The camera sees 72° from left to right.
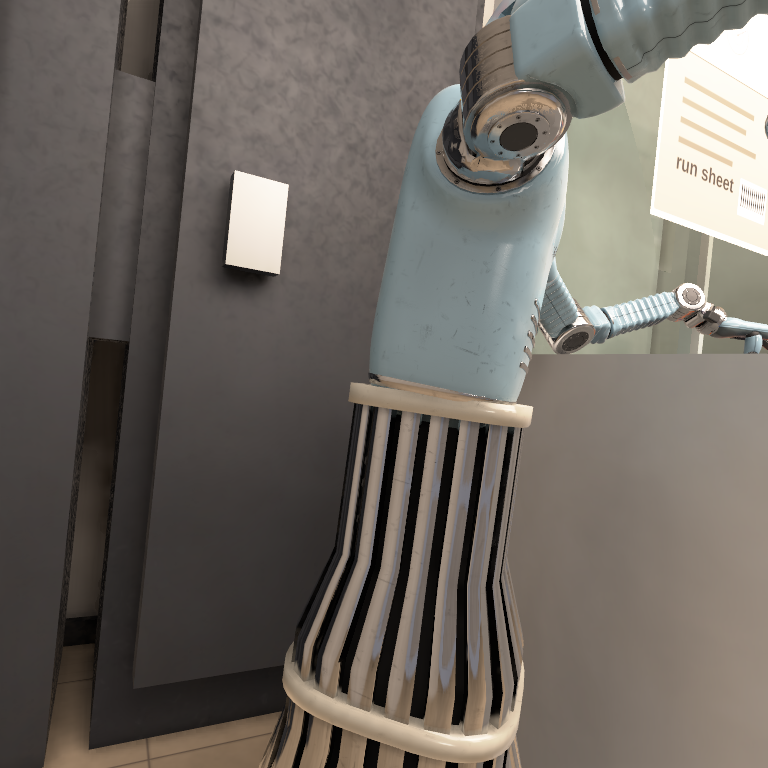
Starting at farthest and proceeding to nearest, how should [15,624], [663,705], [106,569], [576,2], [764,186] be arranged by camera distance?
[764,186] > [106,569] > [15,624] > [663,705] > [576,2]

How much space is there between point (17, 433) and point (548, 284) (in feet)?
3.79

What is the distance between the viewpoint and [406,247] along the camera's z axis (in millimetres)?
593

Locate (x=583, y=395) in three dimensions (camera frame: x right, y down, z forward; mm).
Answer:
(363, 21, 966)

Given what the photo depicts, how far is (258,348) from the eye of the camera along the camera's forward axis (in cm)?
135.3

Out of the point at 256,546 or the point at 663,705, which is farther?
the point at 256,546

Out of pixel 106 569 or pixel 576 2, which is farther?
pixel 106 569

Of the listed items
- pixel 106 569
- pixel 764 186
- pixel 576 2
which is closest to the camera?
pixel 576 2

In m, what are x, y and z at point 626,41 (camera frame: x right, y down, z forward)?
(0.185, -0.261, 0.404)

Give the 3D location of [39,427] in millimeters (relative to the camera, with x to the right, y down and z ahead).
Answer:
(-771, 97, 1187)

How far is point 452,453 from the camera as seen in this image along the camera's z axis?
1.990 feet

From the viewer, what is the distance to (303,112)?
54.24 inches

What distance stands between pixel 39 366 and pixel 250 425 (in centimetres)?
48.2

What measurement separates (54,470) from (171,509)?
0.883ft

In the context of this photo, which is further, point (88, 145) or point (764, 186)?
point (764, 186)

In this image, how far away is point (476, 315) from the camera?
565 mm

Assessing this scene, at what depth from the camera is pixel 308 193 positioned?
1394 mm

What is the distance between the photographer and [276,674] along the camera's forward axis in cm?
150.0

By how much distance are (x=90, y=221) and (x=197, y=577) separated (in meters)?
0.88

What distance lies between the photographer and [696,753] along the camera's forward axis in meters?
0.74

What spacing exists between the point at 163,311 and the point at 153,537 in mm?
549

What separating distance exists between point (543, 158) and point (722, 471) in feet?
1.67

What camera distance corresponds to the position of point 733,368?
73.8 cm
